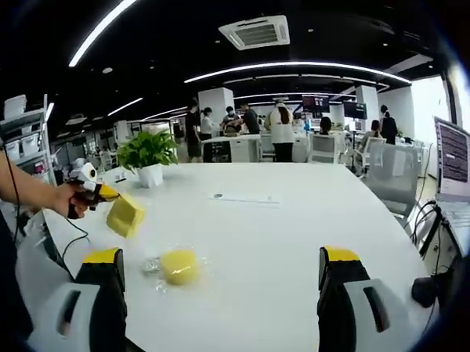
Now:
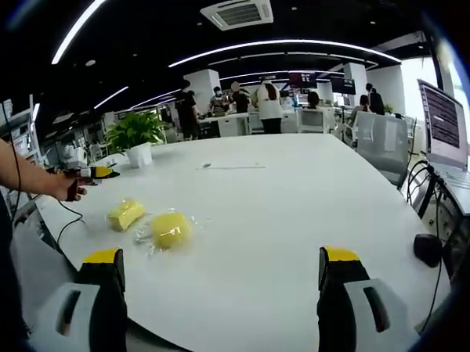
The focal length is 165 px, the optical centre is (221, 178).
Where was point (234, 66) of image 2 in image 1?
[249, 85]
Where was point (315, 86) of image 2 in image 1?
[327, 109]
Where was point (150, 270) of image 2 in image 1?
[158, 303]
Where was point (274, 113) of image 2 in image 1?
[286, 137]
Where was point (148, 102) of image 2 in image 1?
[161, 115]
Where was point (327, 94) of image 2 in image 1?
[339, 117]
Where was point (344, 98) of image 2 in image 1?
[355, 122]
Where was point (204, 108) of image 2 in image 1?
[217, 126]
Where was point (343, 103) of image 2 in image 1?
[354, 128]
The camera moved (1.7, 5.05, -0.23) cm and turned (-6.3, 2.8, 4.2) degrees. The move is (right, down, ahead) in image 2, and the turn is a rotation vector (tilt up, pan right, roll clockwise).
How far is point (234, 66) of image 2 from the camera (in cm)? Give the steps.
In image 1: (249, 85)
Lens distortion: too large to triangulate
Estimated depth ≈ 526.9 cm
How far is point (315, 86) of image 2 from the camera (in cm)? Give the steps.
In image 1: (327, 109)
Lens distortion: too large to triangulate
Estimated depth ≈ 246.7 cm
